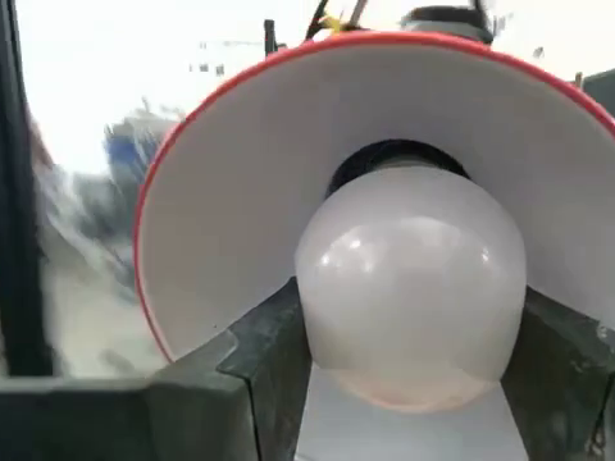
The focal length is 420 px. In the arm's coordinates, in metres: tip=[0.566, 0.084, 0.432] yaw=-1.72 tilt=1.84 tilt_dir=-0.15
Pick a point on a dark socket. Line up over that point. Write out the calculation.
Dark socket: pixel (397, 154)
Spot straight below the gripper: (399, 300)
Error right in the image ≈ -0.001 m
Error up in the image ≈ 0.006 m
Image right, in the arm's axes = (cos(yaw), sin(yaw)) = (cos(-1.72), sin(-1.72)) = (-0.149, -0.989)
Image up, in the arm's axes = (-sin(yaw), cos(yaw)) = (0.989, -0.149)
Move = error right * image right + error up * image up = -0.001 * (-0.149, -0.989) + 0.006 * (0.989, -0.149) = (0.006, 0.000) m
Goal = tip + move = (0.566, 0.084) + (0.006, 0.000) = (0.572, 0.084) m
Length of the move = sqrt(0.006^2 + 0.000^2) = 0.006 m
Lined up before the move (within 0.02 m)? 0.006 < 0.02, so yes
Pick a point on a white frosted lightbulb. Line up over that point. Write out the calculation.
White frosted lightbulb: pixel (411, 284)
Spot straight below the gripper: (399, 300)
Error right in the image ≈ -0.001 m
Error up in the image ≈ -0.028 m, after correcting for the viewing angle (in raw pixels, the point is above the landing spot)
Image right, in the arm's axes = (cos(yaw), sin(yaw)) = (cos(-1.72), sin(-1.72)) = (-0.149, -0.989)
Image up, in the arm's axes = (-sin(yaw), cos(yaw)) = (0.989, -0.149)
Move = error right * image right + error up * image up = -0.001 * (-0.149, -0.989) + (-0.028) * (0.989, -0.149) = (-0.028, 0.005) m
Goal = tip + move = (0.566, 0.084) + (-0.028, 0.005) = (0.538, 0.089) m
Length of the move = sqrt((-0.028)^2 + 0.005^2) = 0.028 m
Lined up before the move (within 0.02 m)? 0.028 >= 0.02, so no
